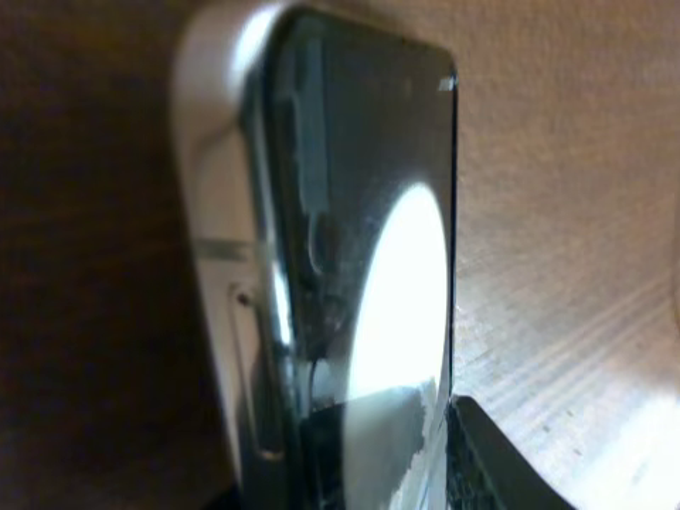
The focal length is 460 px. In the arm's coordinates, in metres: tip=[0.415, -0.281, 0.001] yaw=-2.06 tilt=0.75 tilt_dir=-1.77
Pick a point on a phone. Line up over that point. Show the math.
Phone: pixel (315, 94)
Spot straight below the gripper: (398, 418)
Error right in the image ≈ -0.020 m
Error up in the image ≈ 0.062 m
Image right, in the arm's axes = (cos(yaw), sin(yaw)) = (cos(-2.06), sin(-2.06)) = (-0.470, -0.883)
Image up, in the arm's axes = (-sin(yaw), cos(yaw)) = (0.883, -0.470)
Move = error right × image right + error up × image up = -0.020 × (-0.470, -0.883) + 0.062 × (0.883, -0.470) = (0.064, -0.011) m
New position = tip + move = (0.415, -0.281) + (0.064, -0.011) = (0.479, -0.292) m
Length of the move = √(0.064² + (-0.011)²) = 0.065 m
Already lined up (within 0.02 m)? 0.065 ≥ 0.02, so no
